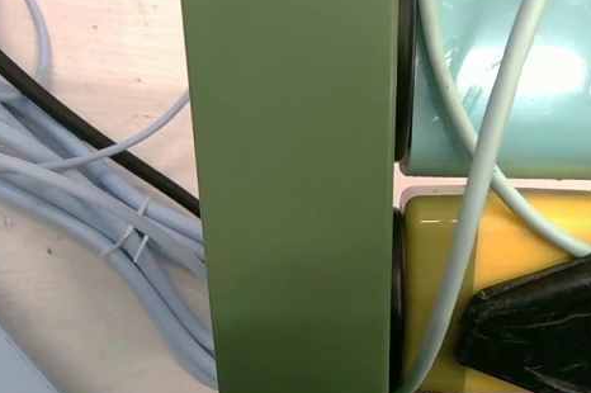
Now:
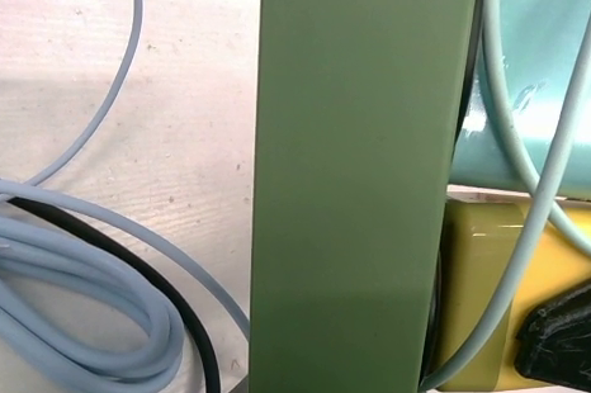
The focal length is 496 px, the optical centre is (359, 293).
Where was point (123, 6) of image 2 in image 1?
hidden
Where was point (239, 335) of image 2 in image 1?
hidden
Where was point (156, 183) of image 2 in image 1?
hidden
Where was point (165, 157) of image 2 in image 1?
hidden
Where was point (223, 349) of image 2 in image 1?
hidden
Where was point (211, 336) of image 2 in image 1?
hidden
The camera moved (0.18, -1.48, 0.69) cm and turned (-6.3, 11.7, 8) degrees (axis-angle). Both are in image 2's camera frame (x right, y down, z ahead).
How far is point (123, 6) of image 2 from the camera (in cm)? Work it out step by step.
Same point in image 1: hidden, so can't triangulate
Depth ≈ 23.7 cm
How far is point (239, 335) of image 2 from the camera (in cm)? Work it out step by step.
Same point in image 1: hidden, so can't triangulate
Depth ≈ 25.5 cm
